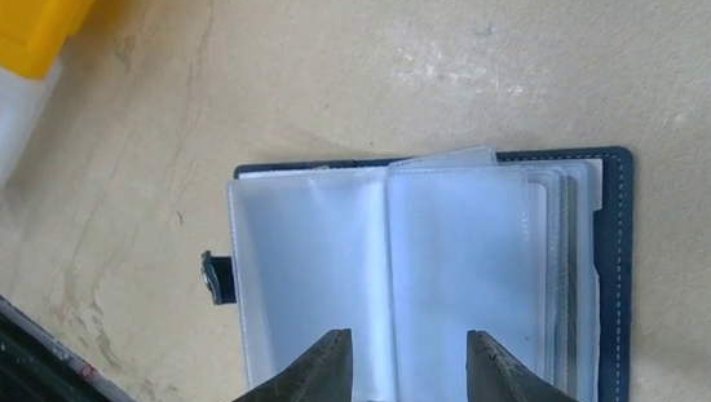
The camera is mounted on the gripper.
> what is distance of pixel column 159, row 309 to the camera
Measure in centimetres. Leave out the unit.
30.0
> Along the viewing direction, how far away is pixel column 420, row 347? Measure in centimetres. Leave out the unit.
19.9
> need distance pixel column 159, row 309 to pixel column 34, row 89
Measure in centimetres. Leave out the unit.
11.9
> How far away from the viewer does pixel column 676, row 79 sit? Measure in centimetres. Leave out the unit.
16.6
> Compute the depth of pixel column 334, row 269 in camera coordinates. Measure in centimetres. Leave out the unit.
20.8
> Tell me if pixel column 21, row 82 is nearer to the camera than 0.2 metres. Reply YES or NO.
NO.
